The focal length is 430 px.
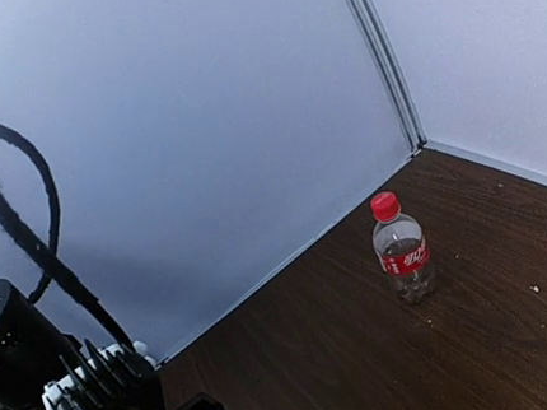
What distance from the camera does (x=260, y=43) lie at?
65.2 cm

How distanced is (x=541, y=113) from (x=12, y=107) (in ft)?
2.427

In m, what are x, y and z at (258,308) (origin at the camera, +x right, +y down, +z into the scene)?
(-0.023, 0.164, 0.669)

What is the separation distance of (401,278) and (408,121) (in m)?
0.421

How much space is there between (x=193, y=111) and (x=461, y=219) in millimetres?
432

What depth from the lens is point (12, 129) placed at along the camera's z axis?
0.509m

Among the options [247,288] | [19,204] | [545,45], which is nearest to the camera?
[545,45]

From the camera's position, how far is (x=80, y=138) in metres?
0.561

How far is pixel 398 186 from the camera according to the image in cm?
74.4

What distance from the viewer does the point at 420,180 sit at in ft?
2.386

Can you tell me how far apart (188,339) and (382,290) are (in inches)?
13.97

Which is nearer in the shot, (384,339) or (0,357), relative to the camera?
(0,357)

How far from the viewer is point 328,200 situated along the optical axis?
0.798 m

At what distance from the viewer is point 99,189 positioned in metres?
0.593

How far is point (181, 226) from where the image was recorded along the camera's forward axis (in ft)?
2.200

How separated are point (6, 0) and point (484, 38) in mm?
663

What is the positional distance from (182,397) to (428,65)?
2.201ft

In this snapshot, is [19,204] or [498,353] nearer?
[498,353]

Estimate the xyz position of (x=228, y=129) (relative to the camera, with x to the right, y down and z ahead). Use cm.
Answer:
(-7.0, -11.8, 66.6)

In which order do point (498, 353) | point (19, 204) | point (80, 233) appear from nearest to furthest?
point (498, 353) → point (19, 204) → point (80, 233)

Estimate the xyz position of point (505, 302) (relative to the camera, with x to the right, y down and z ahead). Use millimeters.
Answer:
(285, 113, 466)

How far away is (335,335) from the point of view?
558 millimetres

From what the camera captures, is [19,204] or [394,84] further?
[394,84]
